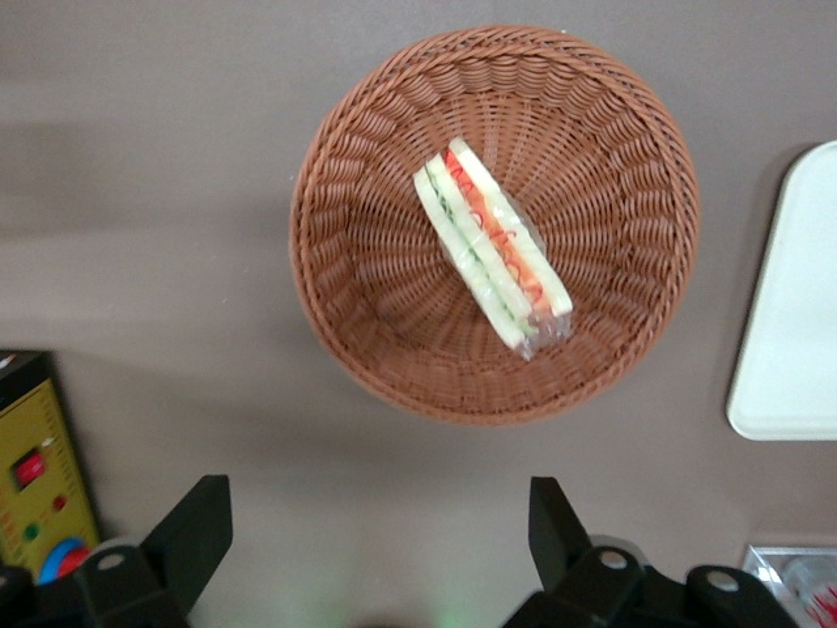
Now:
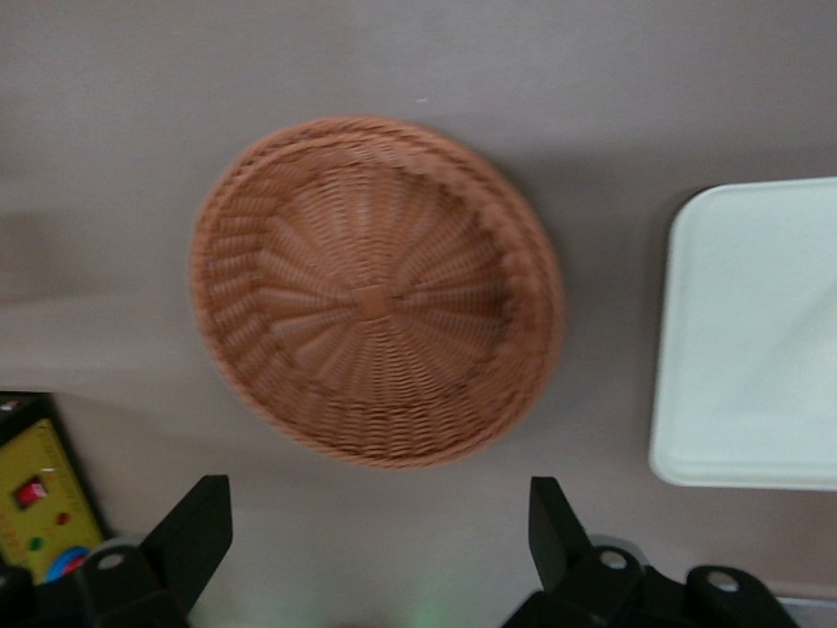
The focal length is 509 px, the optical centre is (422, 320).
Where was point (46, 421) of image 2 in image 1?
[48, 384]
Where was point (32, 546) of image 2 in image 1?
[27, 534]
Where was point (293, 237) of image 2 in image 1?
[403, 168]
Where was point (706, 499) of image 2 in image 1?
[768, 455]
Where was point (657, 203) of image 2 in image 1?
[773, 155]
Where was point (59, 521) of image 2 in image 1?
[55, 505]
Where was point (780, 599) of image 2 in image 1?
[817, 552]
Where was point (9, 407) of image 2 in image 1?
[5, 363]
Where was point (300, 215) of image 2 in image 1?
[414, 144]
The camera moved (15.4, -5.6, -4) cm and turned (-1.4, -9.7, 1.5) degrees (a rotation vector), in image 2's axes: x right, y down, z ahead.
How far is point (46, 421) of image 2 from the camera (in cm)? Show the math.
In image 1: (48, 384)
Lens distortion: small
Without the rotation = (48, 384) rotated by (1.4, 9.7, -1.5) degrees = (169, 373)
Disparity in x = 169 - 46 = 123 px
Pixels from centre = 169 - 422 = -253 px
Depth = (focal length * move right - pixels from centre * move ahead) / disparity = (509 * 15.4 - (-253) * (-4)) / 123 = (7838.6 - 1012) / 123 = 6826.6 / 123 = 55.5 cm
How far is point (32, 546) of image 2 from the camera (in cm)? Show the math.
In image 1: (27, 534)
Lens distortion: small
Without the rotation = (27, 534) rotated by (1.4, 9.7, -1.5) degrees = (158, 506)
Disparity in x = 158 - 32 = 126 px
Pixels from centre = 158 - 422 = -264 px
Depth = (focal length * move right - pixels from centre * move ahead) / disparity = (509 * 15.4 - (-264) * (-4)) / 126 = (7838.6 - 1056) / 126 = 6782.6 / 126 = 53.8 cm
